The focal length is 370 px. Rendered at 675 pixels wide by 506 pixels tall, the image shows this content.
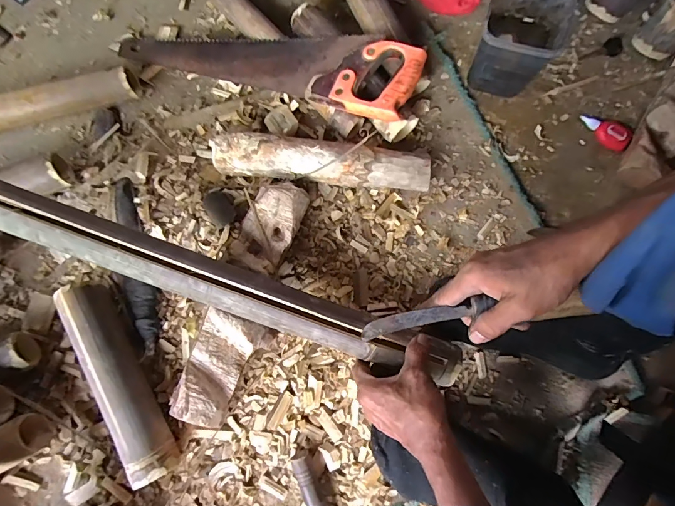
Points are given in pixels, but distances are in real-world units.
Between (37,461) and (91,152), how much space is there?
44.9cm

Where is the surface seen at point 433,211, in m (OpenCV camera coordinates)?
(0.148, -0.064, 0.577)

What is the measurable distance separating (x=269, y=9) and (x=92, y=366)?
65.2 centimetres

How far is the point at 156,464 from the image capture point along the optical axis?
1.466 feet

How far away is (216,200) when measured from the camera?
0.57 metres

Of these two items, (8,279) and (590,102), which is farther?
(590,102)

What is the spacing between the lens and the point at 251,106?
0.60 m

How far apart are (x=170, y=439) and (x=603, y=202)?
704mm

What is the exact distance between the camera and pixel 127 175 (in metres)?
0.58

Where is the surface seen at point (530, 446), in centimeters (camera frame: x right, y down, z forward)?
(25.4, 25.5, 49.2)

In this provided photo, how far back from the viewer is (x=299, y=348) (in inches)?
20.60

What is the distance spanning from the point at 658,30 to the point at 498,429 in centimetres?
65.4

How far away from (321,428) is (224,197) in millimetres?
359

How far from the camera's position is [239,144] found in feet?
1.75

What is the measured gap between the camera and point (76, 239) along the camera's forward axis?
0.43 m

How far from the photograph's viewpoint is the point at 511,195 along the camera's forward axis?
0.58 m

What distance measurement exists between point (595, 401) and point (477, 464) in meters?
0.21

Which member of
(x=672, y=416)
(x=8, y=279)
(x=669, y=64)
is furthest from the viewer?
(x=669, y=64)

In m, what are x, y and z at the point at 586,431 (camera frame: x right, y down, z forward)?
(0.325, 0.234, 0.488)

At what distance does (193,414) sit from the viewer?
0.45 m

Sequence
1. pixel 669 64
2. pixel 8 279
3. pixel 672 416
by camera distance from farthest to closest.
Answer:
pixel 669 64, pixel 8 279, pixel 672 416

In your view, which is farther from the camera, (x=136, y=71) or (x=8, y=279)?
(x=136, y=71)

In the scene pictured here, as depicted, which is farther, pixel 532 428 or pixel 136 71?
pixel 136 71
